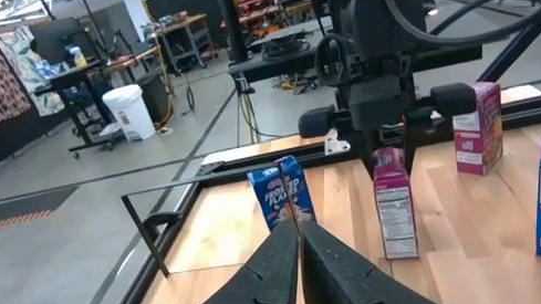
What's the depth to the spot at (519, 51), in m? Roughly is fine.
0.6 meters

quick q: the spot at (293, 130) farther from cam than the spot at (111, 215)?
yes

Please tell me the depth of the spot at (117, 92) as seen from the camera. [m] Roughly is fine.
4.2 meters

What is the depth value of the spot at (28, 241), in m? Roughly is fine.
2.8 meters

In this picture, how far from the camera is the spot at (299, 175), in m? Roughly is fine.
0.5 meters

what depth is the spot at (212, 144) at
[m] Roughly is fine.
3.6 meters

